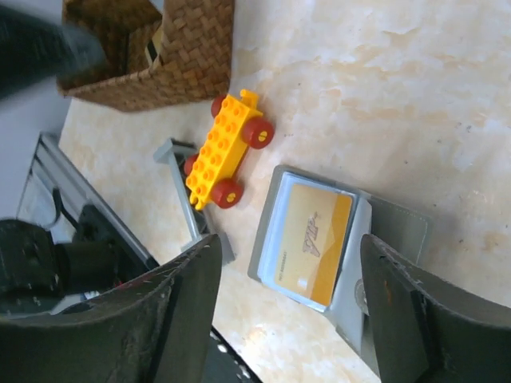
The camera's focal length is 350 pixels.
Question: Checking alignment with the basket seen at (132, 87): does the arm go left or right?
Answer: left

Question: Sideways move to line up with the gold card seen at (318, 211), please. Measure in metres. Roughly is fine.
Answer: right 0.02

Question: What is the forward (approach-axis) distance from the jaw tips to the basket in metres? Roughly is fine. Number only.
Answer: 0.21

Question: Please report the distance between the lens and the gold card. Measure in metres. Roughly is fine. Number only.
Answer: 0.27

